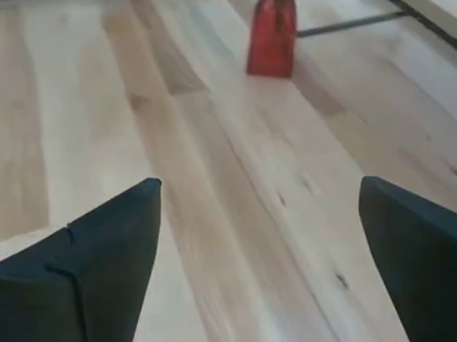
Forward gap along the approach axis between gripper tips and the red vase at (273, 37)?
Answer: ~32.6 cm.
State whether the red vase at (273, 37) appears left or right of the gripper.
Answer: Right.
